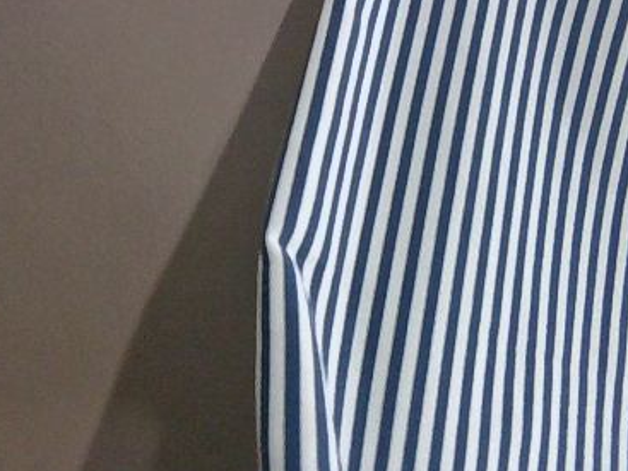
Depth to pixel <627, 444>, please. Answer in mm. Approx. 239 mm.
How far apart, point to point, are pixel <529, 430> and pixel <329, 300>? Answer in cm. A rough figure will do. Approx. 7 cm.
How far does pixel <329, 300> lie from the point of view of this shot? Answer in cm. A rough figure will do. Approx. 21 cm.
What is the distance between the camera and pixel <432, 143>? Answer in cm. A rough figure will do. Approx. 22 cm.
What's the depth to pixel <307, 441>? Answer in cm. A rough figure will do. Approx. 17 cm.
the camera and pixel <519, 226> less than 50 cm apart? Yep.
